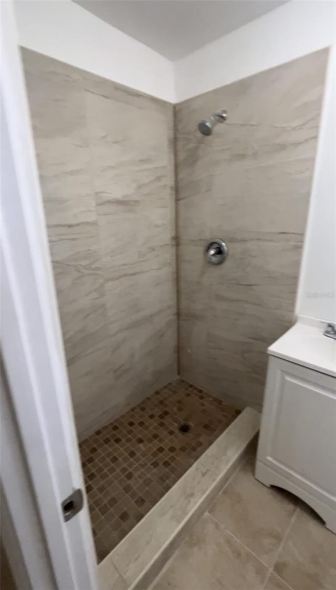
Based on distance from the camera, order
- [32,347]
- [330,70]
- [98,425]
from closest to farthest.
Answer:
[32,347]
[330,70]
[98,425]

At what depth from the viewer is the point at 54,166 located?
1156 mm

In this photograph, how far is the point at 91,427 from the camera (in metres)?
1.61

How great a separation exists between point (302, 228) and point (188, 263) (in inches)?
28.2

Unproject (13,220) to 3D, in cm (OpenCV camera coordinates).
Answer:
(-17, -8, 31)

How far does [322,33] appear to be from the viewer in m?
1.03

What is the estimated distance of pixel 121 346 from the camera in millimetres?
1650

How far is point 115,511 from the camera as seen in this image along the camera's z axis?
1.24 m

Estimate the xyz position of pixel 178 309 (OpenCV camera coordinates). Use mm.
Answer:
(77, 107, 1938)

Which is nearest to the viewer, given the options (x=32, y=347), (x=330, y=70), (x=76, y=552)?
(x=32, y=347)

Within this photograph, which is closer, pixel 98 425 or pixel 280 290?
pixel 280 290

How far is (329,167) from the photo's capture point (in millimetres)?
1140

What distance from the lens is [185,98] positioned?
1.50 m

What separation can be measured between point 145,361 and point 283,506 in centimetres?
105

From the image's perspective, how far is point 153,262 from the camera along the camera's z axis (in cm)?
169

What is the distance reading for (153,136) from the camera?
4.88 feet

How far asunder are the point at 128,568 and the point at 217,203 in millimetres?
1649

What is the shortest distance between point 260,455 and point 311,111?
155cm

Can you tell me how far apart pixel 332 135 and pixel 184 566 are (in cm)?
183

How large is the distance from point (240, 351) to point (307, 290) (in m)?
0.56

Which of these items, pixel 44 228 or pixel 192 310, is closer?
pixel 44 228

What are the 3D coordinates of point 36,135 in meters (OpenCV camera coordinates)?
(-0.53, -0.64, 1.09)

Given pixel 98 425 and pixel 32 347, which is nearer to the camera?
pixel 32 347
